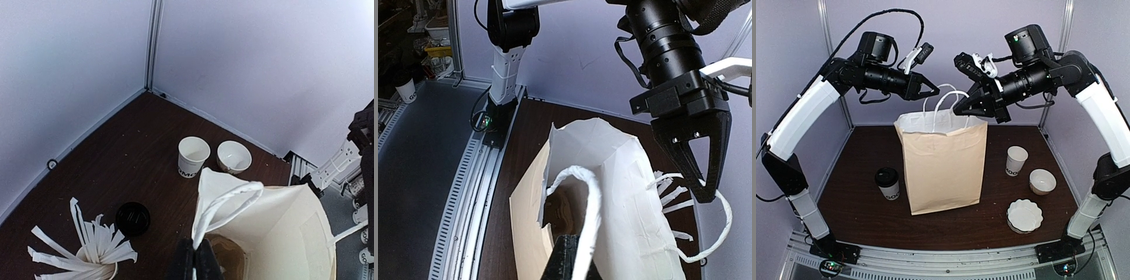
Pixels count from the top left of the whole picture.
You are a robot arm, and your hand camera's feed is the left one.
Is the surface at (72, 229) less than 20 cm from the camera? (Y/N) N
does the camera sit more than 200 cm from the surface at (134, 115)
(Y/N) N
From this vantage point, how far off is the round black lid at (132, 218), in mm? Maybe 470 mm.
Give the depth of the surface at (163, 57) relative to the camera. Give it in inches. Maybe 30.1 in.
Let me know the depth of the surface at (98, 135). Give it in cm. The depth is 63.9 cm.
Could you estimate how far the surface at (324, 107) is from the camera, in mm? 584 mm, roughly.
